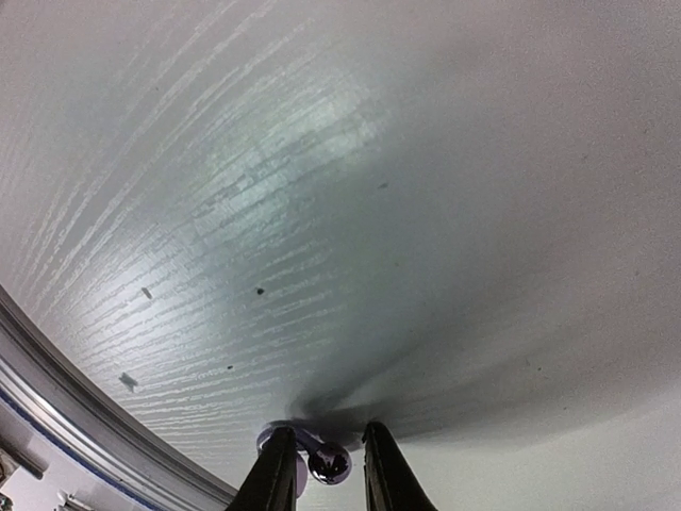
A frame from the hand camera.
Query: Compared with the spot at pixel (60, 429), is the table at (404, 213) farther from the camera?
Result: No.
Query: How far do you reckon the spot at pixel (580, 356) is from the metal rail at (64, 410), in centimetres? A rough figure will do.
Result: 19
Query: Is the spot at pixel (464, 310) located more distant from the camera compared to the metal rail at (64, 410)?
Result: No.
